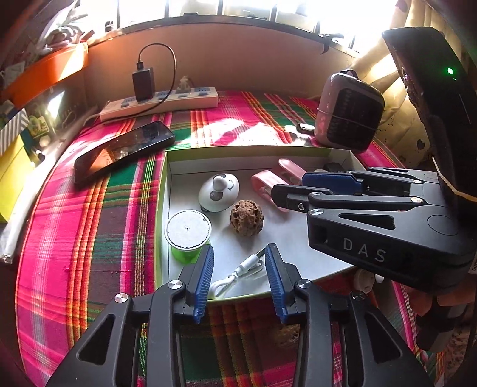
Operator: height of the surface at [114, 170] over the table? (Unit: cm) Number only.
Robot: 0.0
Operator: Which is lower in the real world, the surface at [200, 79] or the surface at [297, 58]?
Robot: surface at [200, 79]
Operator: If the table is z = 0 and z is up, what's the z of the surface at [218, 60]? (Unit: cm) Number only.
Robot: 8.0
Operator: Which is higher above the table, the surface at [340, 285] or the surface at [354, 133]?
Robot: surface at [354, 133]
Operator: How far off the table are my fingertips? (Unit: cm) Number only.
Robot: 2.5
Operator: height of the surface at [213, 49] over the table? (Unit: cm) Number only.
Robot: 11.3
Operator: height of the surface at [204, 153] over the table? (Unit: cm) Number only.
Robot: 2.8
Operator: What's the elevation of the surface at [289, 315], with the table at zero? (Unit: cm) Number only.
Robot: 7.1
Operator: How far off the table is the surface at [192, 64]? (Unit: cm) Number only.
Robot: 7.0
